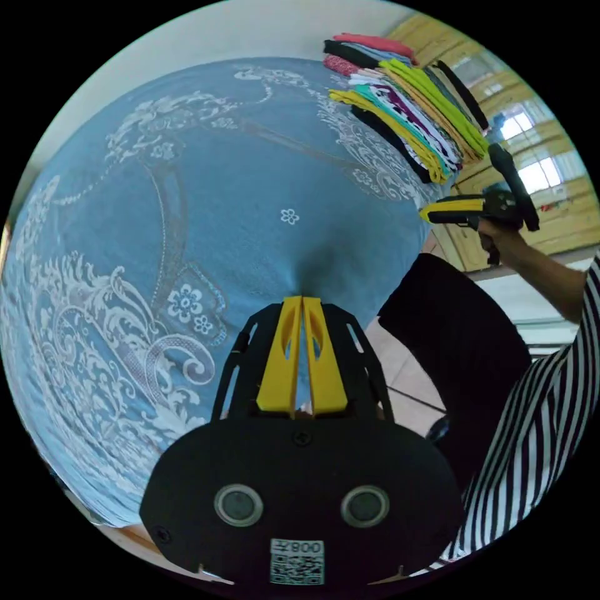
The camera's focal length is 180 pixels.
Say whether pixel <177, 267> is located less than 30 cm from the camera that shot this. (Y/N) Y
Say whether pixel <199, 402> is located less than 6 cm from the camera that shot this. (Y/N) N
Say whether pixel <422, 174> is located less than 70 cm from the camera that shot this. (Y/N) Y
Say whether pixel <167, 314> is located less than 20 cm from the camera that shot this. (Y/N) Y
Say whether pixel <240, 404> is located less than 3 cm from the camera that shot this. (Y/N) N
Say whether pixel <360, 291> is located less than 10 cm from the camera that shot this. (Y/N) N
